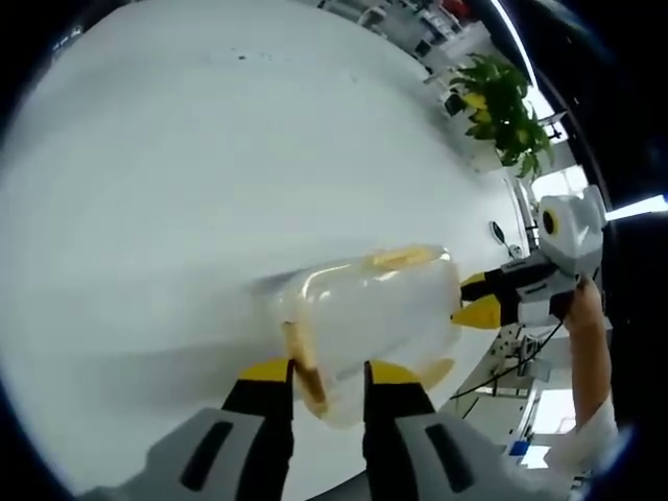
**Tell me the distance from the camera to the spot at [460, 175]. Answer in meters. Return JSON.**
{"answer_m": 0.464}

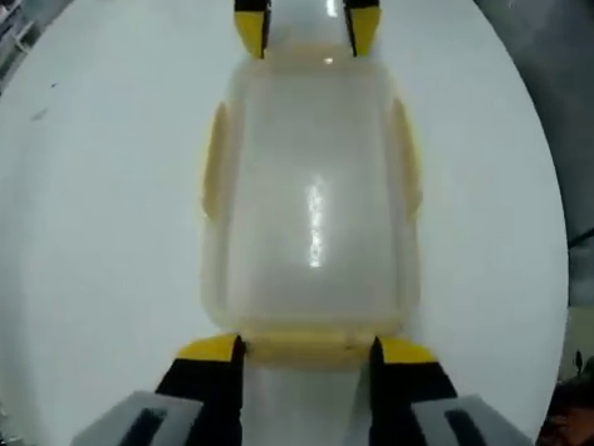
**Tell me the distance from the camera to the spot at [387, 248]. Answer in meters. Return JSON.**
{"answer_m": 0.135}

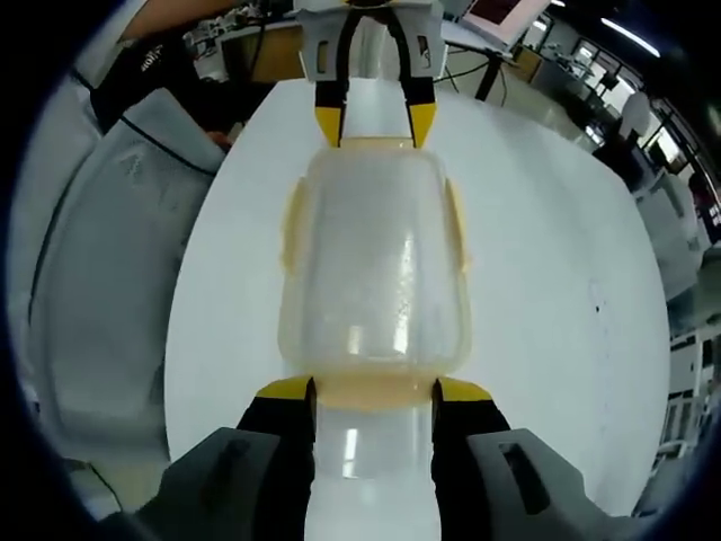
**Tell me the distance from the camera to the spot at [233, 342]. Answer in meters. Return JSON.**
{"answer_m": 0.199}

